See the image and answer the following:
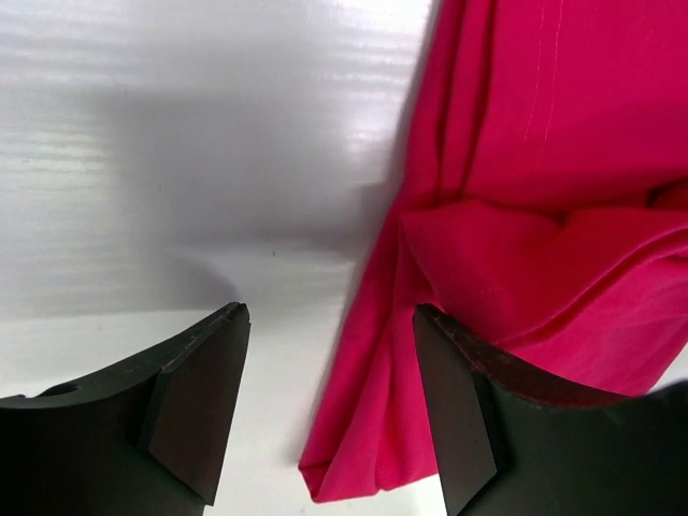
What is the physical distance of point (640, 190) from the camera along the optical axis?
6.19 inches

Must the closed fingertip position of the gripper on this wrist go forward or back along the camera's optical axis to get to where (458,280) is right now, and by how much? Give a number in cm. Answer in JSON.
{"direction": "back", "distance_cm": 2.2}

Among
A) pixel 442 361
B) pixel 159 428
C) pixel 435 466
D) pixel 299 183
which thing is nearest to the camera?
pixel 159 428

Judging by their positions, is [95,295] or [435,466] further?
[435,466]

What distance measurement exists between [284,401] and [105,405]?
140 millimetres

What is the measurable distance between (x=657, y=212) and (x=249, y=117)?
0.441 ft

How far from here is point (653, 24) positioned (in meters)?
0.12

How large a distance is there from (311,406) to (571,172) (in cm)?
15.3

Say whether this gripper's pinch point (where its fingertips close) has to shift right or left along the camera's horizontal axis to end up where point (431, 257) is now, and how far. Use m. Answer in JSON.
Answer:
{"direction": "right", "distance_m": 0.032}

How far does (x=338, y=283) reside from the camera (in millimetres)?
162

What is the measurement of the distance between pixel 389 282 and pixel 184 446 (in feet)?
0.30

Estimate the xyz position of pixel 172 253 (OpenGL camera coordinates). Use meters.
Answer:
(-0.056, 0.004, -0.134)

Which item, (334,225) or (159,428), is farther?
(334,225)

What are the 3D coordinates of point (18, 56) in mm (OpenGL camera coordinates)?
(-73, 46, -93)

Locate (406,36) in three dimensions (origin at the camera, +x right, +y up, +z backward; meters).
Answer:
(0.016, 0.062, -0.114)

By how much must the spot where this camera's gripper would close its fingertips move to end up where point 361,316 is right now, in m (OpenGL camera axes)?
(0.012, -0.005, -0.019)

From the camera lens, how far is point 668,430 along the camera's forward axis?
0.04m

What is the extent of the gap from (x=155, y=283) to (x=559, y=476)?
0.13m

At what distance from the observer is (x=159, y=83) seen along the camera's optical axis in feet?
0.34

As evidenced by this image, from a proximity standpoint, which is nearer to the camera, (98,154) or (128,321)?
(98,154)

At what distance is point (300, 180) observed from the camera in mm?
131

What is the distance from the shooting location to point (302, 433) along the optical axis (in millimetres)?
219

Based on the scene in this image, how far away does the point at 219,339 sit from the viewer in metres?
0.12

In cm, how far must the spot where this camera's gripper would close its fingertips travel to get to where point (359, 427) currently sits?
7.2

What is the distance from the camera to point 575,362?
20.5cm

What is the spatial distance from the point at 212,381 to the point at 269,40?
3.50 inches

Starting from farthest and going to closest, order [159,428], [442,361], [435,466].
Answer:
[435,466]
[442,361]
[159,428]
